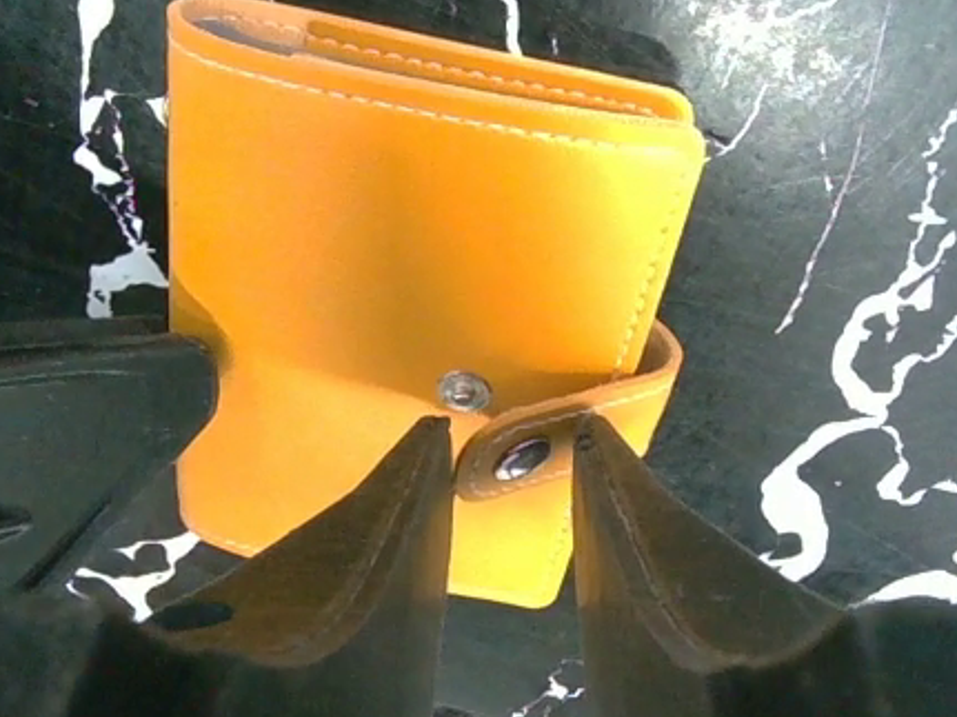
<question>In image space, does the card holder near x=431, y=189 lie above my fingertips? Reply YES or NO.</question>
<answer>YES</answer>
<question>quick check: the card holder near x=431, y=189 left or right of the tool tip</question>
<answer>Left</answer>
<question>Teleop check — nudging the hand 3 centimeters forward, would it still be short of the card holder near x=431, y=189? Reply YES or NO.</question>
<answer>NO</answer>
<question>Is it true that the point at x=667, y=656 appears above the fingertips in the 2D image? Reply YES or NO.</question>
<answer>NO</answer>
